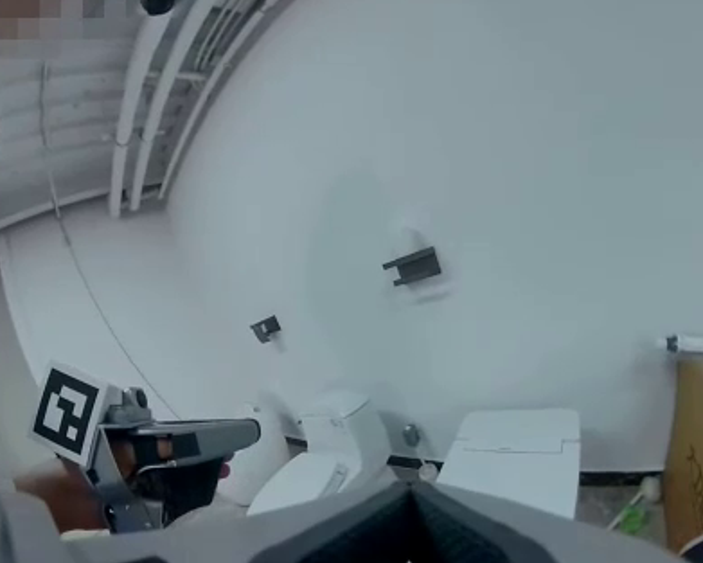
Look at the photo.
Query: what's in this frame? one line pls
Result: A wide-angle wrist or gripper camera view of white toilets along a pale wall, with a hand-held device bearing a black-and-white square marker at the lower left.
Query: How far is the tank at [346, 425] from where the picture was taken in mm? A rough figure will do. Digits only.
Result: 1019
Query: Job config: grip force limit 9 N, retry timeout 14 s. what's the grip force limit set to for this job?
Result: The grip force limit is 9 N.
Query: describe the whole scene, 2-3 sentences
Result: White toilet fixtures stand along a plain pale wall, with two small dark fittings mounted above them and pipes running along the ceiling at the upper left. A device with a black-and-white square marker is at the lower left, and the camera's own gripper fills the bottom edge. At the right there's a tan-brown object with something green on the floor beside it.
